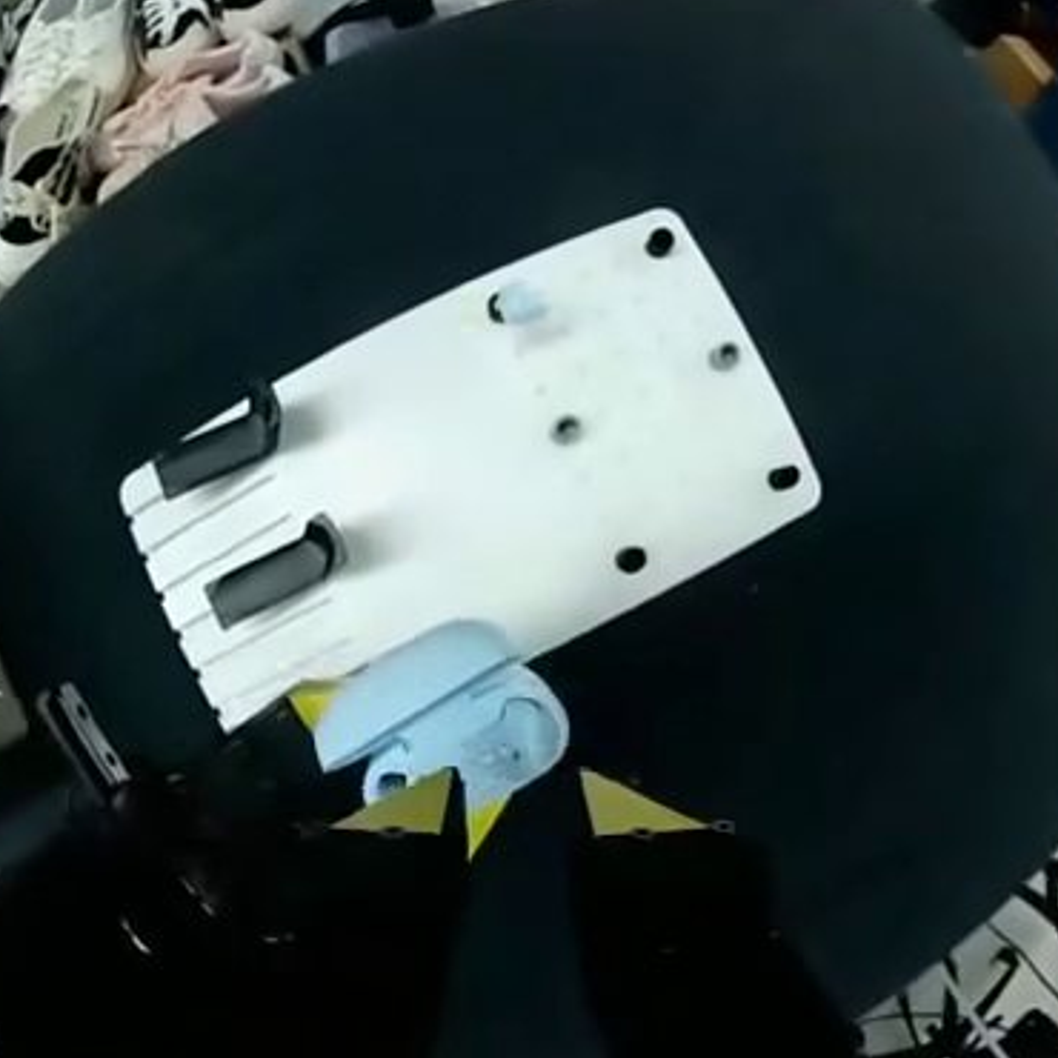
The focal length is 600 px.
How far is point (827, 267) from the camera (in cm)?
26.0
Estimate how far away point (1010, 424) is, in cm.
26.7
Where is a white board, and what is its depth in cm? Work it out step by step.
Position in the image: (470, 513)
Edge pixels: (383, 325), (545, 649)
Span in the image = √((545 - 383)² + (649 - 325)²) = 362 px
Physical span ≈ 15.8 cm
Depth = focal length × physical span / span in the image = 600 × 15.8 / 362 = 26.2 cm
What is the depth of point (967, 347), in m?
0.264
